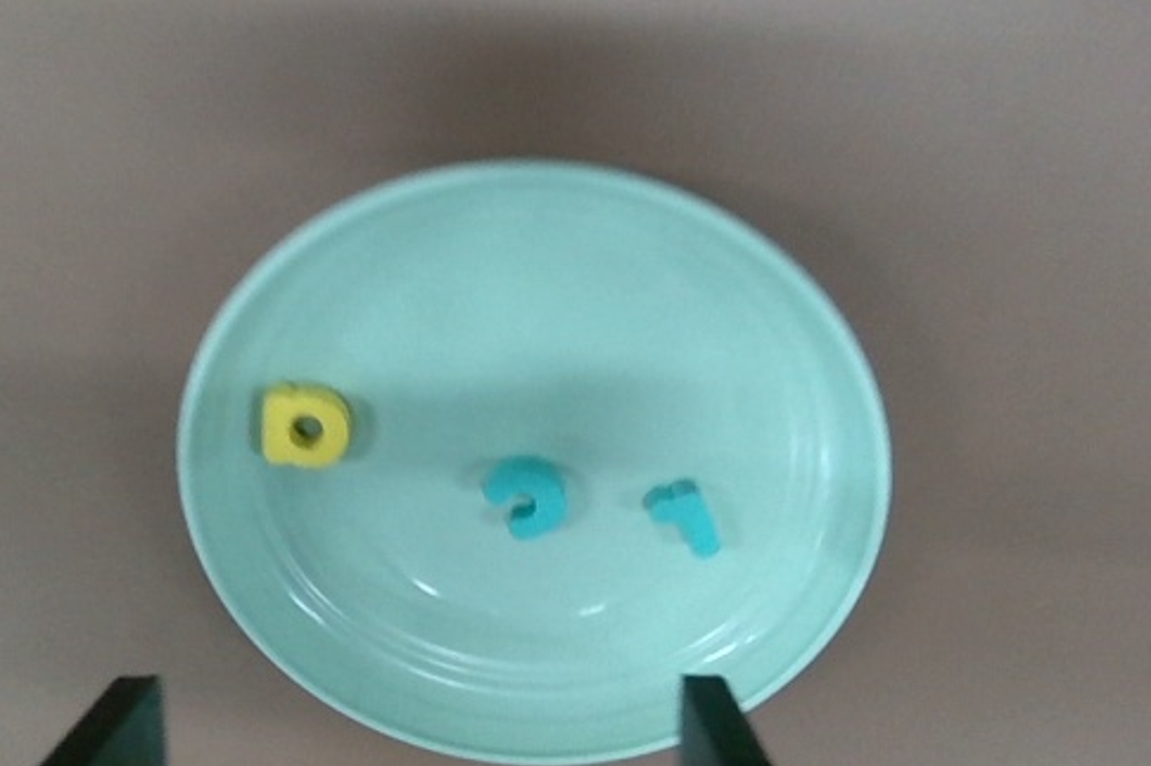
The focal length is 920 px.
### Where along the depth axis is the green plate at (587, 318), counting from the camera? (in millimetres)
257 mm.

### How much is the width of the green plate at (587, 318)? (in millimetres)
194 mm.

